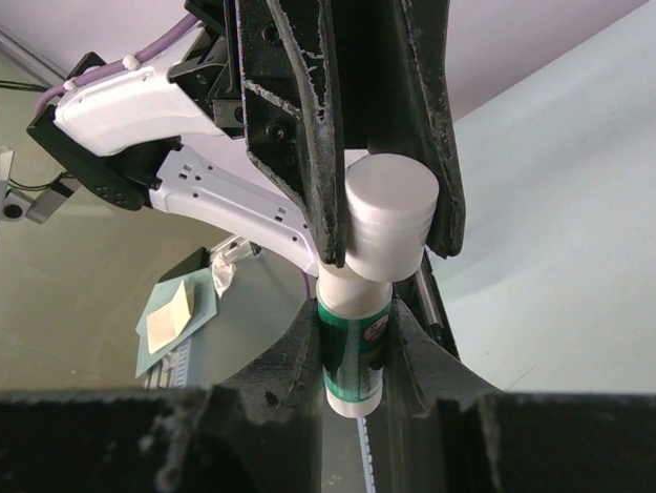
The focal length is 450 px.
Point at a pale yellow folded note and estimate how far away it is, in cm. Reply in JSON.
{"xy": [169, 316], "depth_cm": 86.4}
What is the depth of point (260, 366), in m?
0.09
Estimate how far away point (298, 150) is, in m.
0.13
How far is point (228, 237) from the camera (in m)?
1.00
